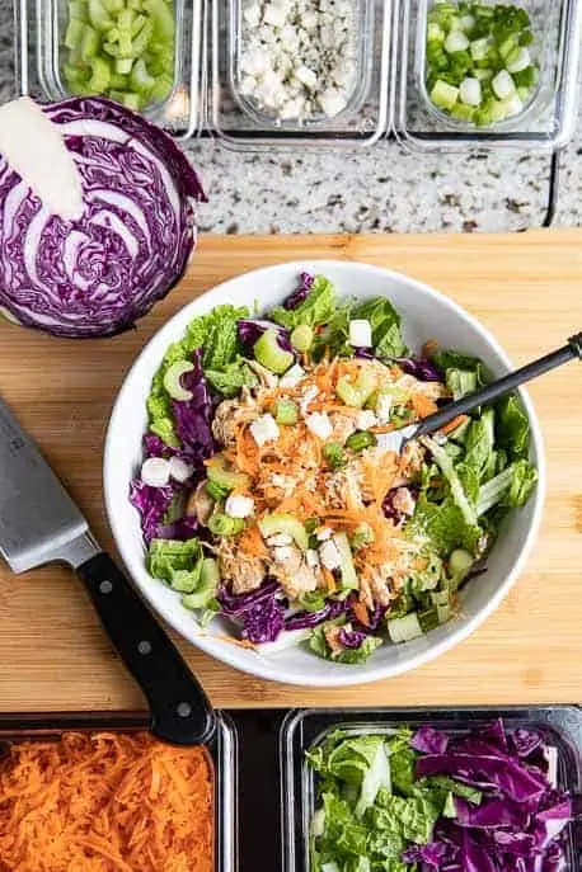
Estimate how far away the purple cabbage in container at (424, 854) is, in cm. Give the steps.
Opposite edges: (402, 855), (445, 855)
Real size ≈ 2.3 cm
Size in pixels = 445 - 402 = 43 px
Focal length ≈ 1450 px
Depth = focal length * real size / size in pixels = 1450 * 2.3 / 43 = 77.6 cm
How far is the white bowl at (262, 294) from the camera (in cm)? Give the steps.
Opposite edges: (103, 472), (547, 472)
Real size ≈ 22.8 cm
Size in pixels = 547 - 103 = 444 px
Depth = focal length * real size / size in pixels = 1450 * 22.8 / 444 = 74.5 cm
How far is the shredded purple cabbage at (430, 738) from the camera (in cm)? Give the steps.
Opposite edges: (411, 740), (448, 740)
Real size ≈ 2.1 cm
Size in pixels = 448 - 411 = 37 px
Depth = focal length * real size / size in pixels = 1450 * 2.1 / 37 = 82.3 cm
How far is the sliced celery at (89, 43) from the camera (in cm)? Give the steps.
Opposite edges: (87, 24), (87, 61)
Real size ≈ 2.1 cm
Size in pixels = 61 - 24 = 37 px
Depth = focal length * real size / size in pixels = 1450 * 2.1 / 37 = 82.3 cm
